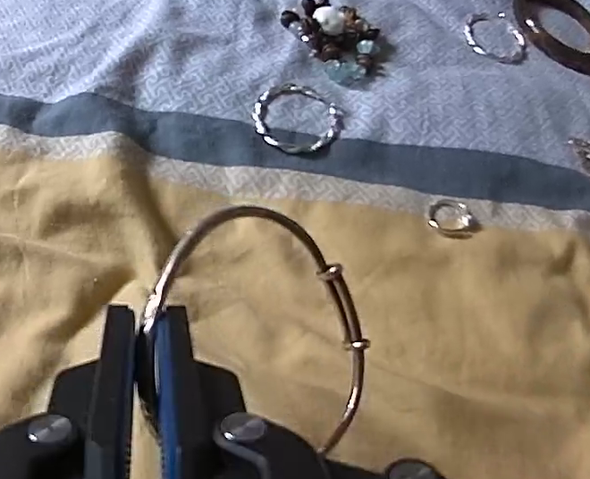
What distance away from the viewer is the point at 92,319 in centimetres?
19.0

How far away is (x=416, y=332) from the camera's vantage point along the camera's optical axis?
0.203 m

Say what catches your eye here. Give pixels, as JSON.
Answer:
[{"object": "thin wire bangle", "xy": [343, 291]}]

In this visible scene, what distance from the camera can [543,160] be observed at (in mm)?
252

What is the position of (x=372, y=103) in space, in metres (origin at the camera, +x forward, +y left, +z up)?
(0.261, -0.039, 0.065)

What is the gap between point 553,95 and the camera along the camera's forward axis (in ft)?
0.931

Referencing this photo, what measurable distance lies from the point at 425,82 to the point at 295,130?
80 mm

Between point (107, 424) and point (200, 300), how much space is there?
12.3 centimetres

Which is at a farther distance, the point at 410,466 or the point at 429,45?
the point at 429,45

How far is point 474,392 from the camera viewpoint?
0.625ft

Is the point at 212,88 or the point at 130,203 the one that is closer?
the point at 130,203

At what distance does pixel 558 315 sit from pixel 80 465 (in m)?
0.196

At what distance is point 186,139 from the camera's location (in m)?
0.241

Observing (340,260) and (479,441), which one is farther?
(340,260)

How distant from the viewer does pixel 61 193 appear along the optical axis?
0.214 meters

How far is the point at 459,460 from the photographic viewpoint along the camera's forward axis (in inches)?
6.94

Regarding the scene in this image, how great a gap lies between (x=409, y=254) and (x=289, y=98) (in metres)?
0.096

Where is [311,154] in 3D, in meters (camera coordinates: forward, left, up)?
(0.243, -0.008, 0.037)
